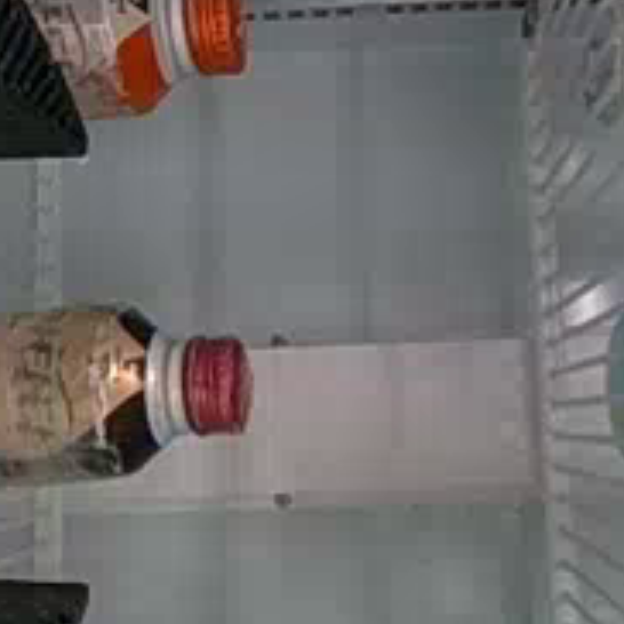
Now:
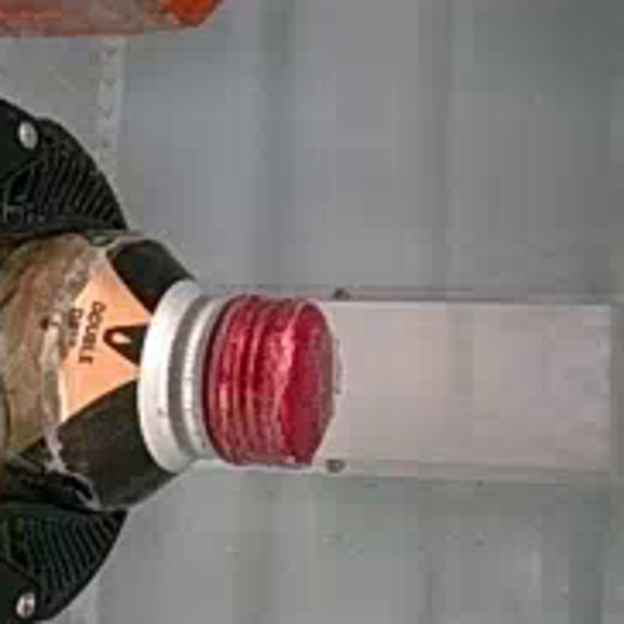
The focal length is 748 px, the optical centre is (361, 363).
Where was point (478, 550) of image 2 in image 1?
[419, 566]
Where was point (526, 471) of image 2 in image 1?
[458, 490]
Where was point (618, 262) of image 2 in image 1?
[524, 301]
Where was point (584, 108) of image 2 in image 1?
[485, 165]
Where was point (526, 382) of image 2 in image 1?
[452, 410]
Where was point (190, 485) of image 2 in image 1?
[145, 529]
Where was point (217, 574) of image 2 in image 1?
[176, 612]
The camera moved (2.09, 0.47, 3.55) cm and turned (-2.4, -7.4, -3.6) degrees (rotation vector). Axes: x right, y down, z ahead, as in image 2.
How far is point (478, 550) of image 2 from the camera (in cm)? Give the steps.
Same point in image 1: (419, 566)
Lens distortion: small
With the camera's turn undone = (419, 566) rotated by (2.4, 7.4, 3.6) degrees = (504, 542)
Parallax in x = 504 - 478 = 26 px
Pixels from centre = 504 - 361 = 143 px
Depth = (focal length * move right - pixels from centre * move ahead) / parallax = (748 * 2.09 - 143 * 3.55) / 26 = (1563.32 - 507.65) / 26 = 1055.67 / 26 = 40.6 cm
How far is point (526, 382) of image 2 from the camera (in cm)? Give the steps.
Same point in image 1: (452, 410)
Lens distortion: small
With the camera's turn undone = (452, 410) rotated by (2.4, 7.4, 3.6) degrees = (550, 388)
Parallax in x = 550 - 526 = 24 px
Pixels from centre = 550 - 361 = 189 px
Depth = (focal length * move right - pixels from centre * move ahead) / parallax = (748 * 2.09 - 189 * 3.55) / 24 = (1563.32 - 670.95) / 24 = 892.37 / 24 = 37.2 cm
